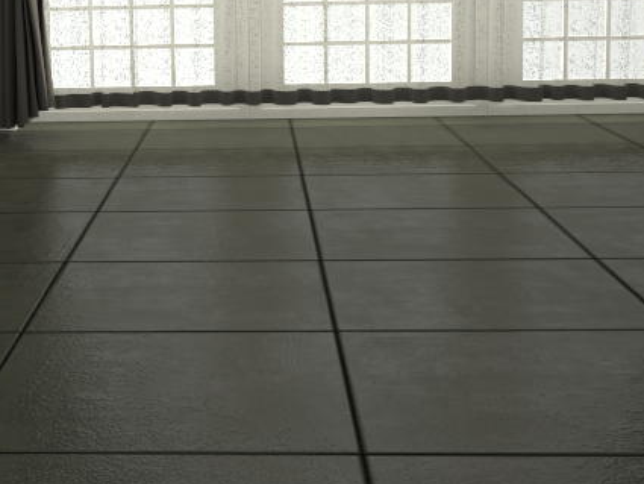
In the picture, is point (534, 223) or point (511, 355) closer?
point (511, 355)

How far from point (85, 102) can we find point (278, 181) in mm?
1492

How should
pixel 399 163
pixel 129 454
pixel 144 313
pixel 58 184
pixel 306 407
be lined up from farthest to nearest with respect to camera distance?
pixel 399 163 > pixel 58 184 > pixel 144 313 > pixel 306 407 > pixel 129 454

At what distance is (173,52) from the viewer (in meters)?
5.36

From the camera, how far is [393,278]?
2923 millimetres

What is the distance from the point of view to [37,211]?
3.67 meters

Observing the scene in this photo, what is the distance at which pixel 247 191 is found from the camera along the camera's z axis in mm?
3968

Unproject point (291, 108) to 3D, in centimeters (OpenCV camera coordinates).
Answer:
(-13, -57, 570)

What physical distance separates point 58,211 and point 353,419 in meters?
1.82

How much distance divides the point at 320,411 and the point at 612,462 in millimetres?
432

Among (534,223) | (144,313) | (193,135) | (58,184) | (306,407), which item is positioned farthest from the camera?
(193,135)

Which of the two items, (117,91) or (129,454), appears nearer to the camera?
(129,454)

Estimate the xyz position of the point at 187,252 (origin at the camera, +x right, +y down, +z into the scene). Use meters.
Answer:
(-0.32, 0.03, 3.16)

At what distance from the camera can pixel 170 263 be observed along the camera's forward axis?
120 inches

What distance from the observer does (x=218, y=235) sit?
3349mm

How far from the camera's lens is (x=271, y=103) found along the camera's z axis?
571 cm

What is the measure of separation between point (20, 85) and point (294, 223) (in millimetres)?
1960

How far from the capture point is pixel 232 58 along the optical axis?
534cm

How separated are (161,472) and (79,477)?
11cm

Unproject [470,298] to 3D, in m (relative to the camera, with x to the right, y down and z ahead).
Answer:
(0.29, 0.11, 2.76)

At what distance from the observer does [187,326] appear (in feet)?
8.32

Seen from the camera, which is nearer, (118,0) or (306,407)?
(306,407)

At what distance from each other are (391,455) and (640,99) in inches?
164
